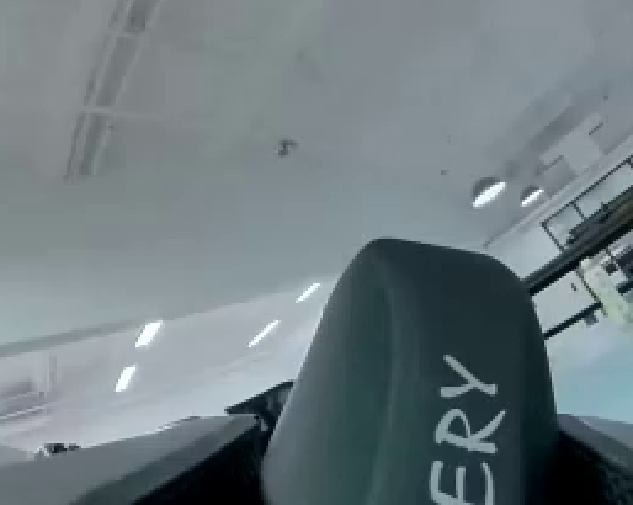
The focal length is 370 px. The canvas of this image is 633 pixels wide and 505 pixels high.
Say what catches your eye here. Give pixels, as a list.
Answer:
- dark grey rounded plastic block (417,503)

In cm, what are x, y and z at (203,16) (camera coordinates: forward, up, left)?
(247.6, 170.0, 89.1)

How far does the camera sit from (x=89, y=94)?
2.432m

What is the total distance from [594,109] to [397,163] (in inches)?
180.53

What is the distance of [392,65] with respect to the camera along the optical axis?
368.4 centimetres

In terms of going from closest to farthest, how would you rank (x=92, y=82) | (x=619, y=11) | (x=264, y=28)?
(x=92, y=82) < (x=264, y=28) < (x=619, y=11)

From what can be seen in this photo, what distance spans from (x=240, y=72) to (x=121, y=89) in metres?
0.985

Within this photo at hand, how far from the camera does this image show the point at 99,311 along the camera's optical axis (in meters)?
3.128

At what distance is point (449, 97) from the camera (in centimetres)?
444.6

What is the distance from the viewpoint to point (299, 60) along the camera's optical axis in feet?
10.545

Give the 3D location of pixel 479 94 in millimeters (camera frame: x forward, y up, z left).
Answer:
(4589, 2217, -2200)

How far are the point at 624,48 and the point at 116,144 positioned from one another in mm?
7394

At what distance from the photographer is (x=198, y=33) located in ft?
8.470

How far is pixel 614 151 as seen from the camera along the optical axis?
5.974 meters

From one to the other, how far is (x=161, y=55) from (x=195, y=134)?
2.912 feet

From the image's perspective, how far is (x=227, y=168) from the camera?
3.870m

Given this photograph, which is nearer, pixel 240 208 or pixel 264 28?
pixel 264 28
